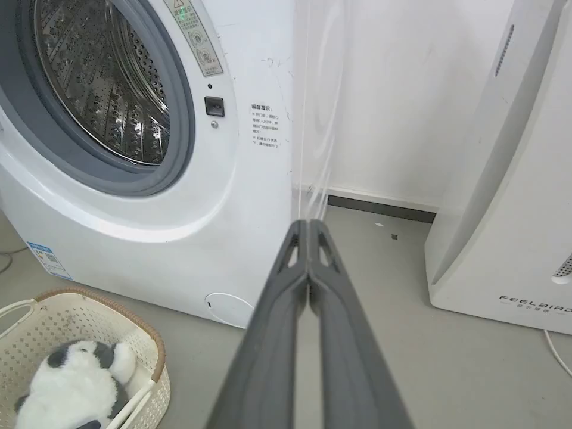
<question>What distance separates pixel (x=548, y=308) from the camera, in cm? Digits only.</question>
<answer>56.3</answer>
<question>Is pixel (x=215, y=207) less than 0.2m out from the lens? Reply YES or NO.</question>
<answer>NO</answer>
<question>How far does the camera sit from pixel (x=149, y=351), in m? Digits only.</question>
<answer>0.513</answer>
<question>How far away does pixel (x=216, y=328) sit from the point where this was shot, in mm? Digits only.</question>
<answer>649</answer>
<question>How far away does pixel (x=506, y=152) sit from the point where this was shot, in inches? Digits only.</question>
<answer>17.4</answer>
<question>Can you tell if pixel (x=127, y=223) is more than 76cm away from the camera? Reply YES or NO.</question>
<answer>NO</answer>
